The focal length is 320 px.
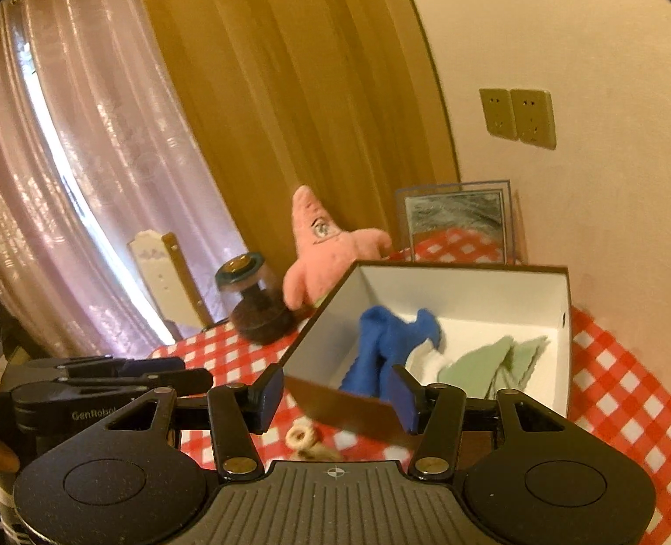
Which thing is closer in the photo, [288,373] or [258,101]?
[288,373]

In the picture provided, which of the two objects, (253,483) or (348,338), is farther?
(348,338)

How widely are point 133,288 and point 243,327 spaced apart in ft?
4.02

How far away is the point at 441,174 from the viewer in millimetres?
695

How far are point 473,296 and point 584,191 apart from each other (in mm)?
238

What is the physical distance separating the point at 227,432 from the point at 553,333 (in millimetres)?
493

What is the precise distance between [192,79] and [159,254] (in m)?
0.69

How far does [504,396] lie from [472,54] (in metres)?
0.60

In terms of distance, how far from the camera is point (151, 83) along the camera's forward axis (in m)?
1.08

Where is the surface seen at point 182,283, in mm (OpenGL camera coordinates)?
(-509, -29, -1006)

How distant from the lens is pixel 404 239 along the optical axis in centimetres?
62.4

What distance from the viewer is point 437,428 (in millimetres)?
68

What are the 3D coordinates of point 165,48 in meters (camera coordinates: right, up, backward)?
(-0.310, 0.420, -0.439)

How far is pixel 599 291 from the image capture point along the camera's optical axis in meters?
0.38

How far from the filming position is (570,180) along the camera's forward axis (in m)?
0.38

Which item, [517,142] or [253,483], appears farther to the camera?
[517,142]

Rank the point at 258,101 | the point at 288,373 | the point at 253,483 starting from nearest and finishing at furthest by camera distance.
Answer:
the point at 253,483 < the point at 288,373 < the point at 258,101

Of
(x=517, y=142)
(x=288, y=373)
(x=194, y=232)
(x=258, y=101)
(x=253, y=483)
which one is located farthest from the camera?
(x=194, y=232)

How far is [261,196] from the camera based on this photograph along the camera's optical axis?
62.6 centimetres

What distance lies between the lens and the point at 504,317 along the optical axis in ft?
1.51

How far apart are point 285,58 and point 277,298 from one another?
1.503ft

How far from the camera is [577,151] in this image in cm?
33.9

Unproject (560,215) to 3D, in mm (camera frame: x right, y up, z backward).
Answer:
(358, 97, -428)
